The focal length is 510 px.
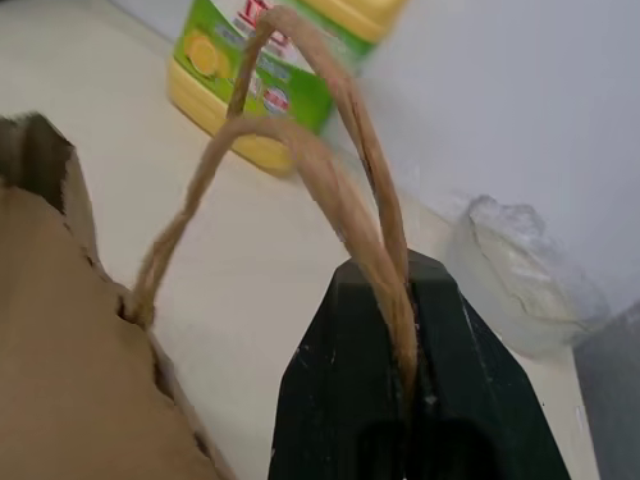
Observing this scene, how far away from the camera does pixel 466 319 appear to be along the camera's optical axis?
0.068 metres

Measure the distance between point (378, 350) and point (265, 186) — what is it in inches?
15.05

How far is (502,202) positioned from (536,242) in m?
0.058

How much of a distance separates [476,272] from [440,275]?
0.395 meters

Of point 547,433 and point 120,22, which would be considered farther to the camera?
point 120,22

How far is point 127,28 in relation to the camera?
49.0cm

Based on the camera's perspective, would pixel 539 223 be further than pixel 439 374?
Yes

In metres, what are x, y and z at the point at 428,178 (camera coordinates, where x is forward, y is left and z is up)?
(0.535, -0.116, 0.065)

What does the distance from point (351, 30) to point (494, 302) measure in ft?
0.849

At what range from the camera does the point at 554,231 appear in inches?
20.92

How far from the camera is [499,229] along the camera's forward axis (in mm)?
503

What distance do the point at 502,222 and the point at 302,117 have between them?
0.244 m

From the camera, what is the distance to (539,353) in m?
0.460

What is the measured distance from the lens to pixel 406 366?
0.063 meters

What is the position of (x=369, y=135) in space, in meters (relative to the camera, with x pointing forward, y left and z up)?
(0.069, -0.007, 0.014)

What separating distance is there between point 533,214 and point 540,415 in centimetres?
50.9

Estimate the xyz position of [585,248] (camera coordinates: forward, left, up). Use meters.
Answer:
(0.533, -0.285, -0.010)

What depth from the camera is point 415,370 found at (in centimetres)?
6.3

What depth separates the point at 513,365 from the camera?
65 mm

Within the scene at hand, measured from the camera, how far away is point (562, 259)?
1.756ft

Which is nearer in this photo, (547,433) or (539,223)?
(547,433)
